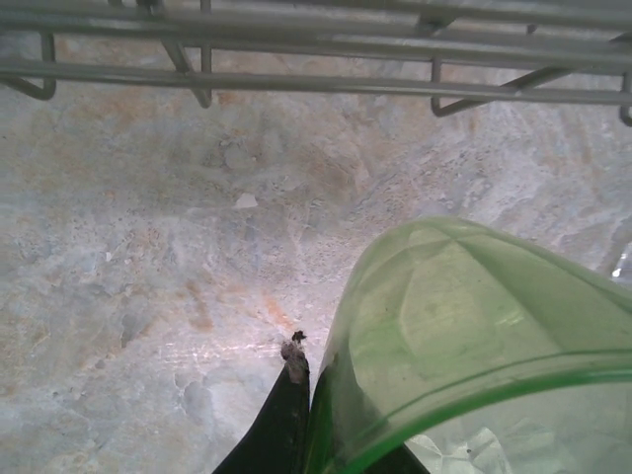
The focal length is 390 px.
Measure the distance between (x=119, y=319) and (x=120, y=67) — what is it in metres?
0.131

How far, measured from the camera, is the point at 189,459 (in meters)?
0.224

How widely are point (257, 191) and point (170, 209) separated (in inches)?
1.86

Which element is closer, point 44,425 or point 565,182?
point 44,425

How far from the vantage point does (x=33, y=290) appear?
0.656 feet

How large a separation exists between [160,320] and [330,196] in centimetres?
11.7

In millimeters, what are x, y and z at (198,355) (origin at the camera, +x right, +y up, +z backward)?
(-65, -66, -218)

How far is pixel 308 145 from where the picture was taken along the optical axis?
0.214 metres

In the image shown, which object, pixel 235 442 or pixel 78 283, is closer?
pixel 78 283

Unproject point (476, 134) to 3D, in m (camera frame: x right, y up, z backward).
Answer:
(0.096, 0.062, -0.228)

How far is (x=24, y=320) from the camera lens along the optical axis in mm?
201

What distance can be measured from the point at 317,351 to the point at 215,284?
0.233ft

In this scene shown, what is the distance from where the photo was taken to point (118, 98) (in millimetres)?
196

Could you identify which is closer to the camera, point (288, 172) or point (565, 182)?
point (288, 172)

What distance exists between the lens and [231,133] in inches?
8.13

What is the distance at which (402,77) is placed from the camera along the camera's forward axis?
0.217m

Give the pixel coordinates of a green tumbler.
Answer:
[474,326]

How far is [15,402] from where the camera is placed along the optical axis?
205 millimetres
